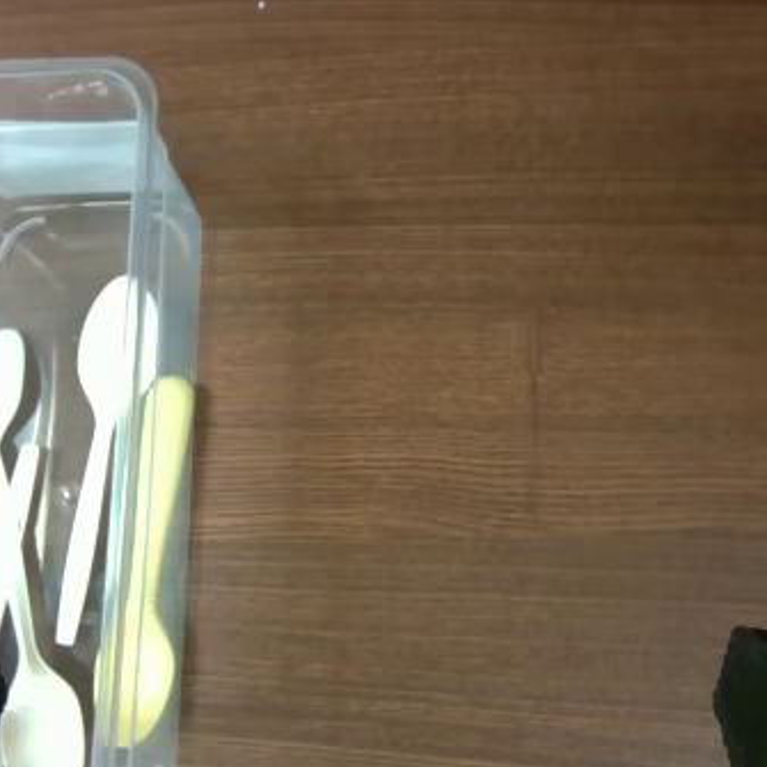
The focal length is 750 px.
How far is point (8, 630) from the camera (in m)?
0.332
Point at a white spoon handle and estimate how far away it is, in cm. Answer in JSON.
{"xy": [67, 628], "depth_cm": 33.3}
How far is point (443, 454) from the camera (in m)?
0.338
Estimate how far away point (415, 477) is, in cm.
33.7
